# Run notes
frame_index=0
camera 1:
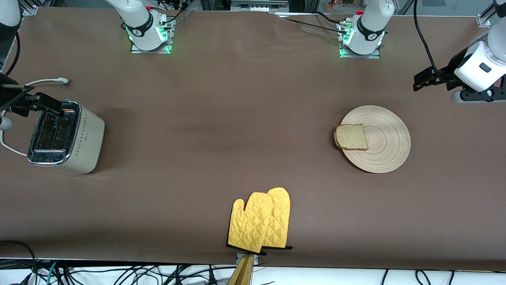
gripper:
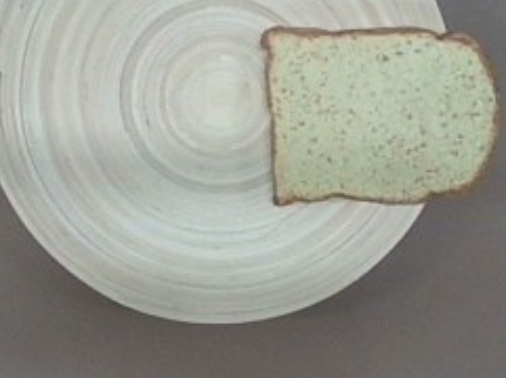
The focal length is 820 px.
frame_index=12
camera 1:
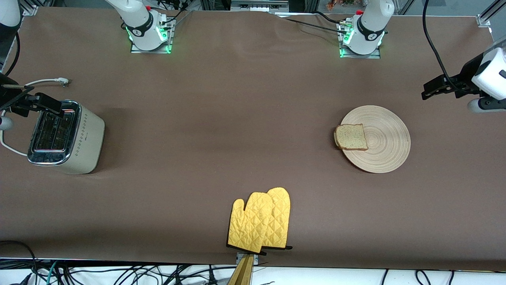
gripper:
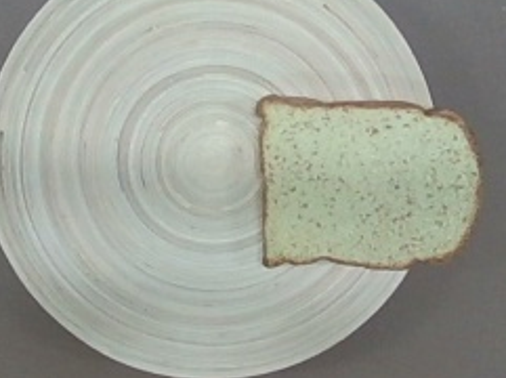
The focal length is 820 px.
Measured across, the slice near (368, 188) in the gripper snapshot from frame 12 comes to 14.0 centimetres.
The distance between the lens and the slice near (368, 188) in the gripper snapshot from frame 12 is 52.7 centimetres.
